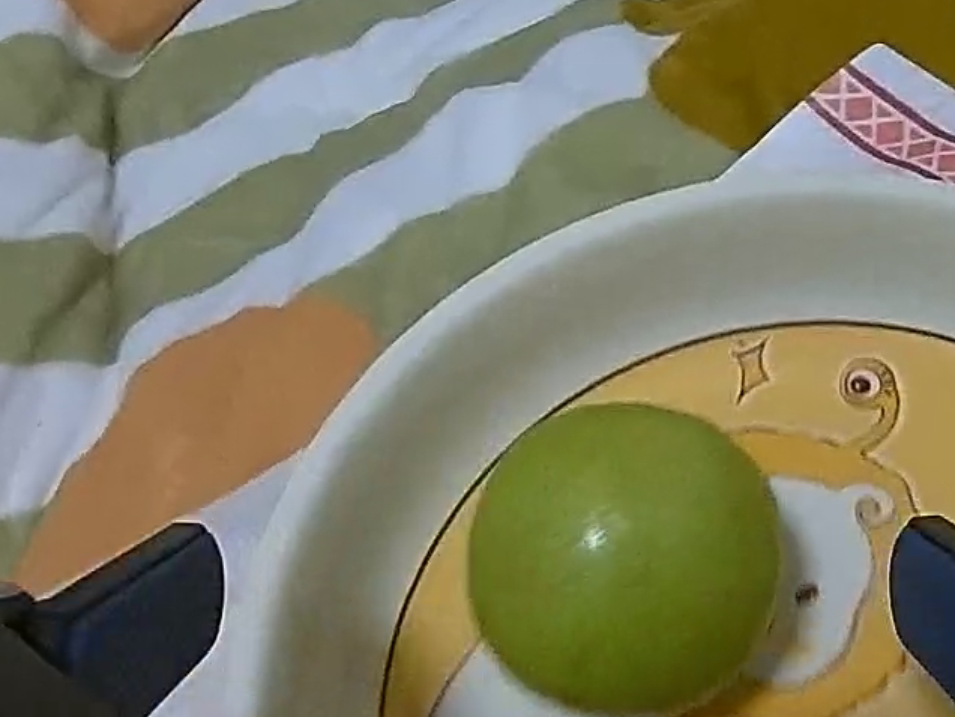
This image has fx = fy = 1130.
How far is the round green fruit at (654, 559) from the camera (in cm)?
18.1
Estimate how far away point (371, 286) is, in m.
0.44
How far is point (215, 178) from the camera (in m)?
0.57
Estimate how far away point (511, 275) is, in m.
0.21
